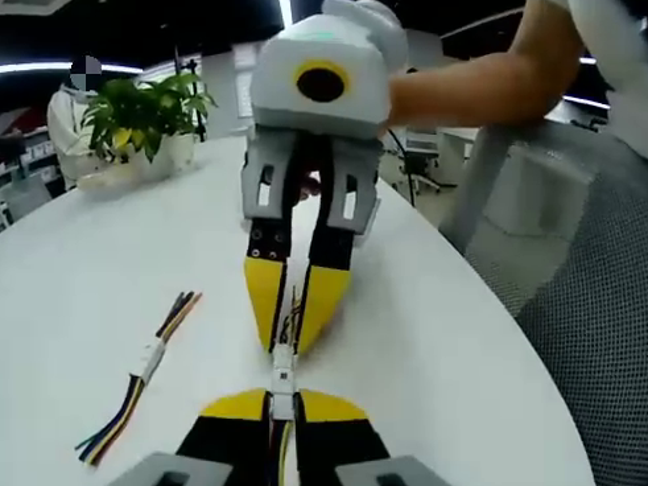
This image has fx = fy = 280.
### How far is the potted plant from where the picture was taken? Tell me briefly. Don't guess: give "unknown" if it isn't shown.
About 20.8 inches from the camera.

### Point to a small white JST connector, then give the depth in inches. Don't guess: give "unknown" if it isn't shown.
283,373, 4.9 inches

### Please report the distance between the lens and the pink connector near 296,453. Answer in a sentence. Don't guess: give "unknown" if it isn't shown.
unknown

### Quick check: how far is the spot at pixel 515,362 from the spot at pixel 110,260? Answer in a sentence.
It comes to 16.1 inches.

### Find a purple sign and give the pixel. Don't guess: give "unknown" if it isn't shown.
unknown

